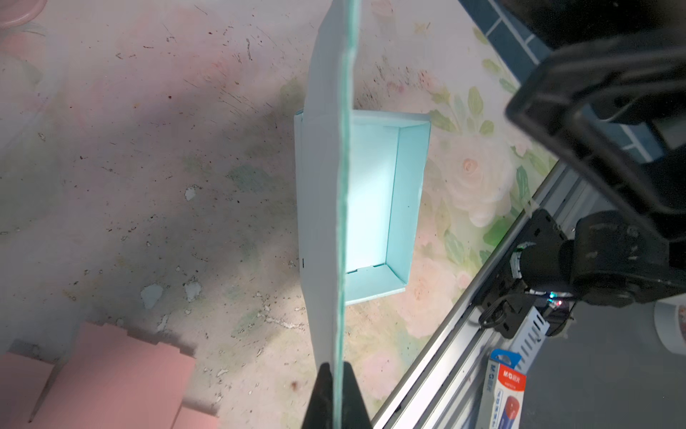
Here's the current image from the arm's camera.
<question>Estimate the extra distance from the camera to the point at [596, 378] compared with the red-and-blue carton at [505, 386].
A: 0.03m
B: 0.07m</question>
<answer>B</answer>
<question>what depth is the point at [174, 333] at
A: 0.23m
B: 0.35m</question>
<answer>A</answer>
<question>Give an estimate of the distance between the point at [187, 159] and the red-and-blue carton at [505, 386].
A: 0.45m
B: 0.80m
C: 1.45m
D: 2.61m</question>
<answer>A</answer>
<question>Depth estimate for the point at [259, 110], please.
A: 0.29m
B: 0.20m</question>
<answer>A</answer>
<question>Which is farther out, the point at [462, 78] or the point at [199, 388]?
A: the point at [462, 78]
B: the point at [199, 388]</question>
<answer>A</answer>
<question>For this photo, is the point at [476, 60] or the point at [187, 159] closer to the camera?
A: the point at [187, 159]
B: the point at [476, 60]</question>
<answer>A</answer>
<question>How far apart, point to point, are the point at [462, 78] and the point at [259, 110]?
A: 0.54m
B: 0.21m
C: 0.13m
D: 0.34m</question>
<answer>D</answer>
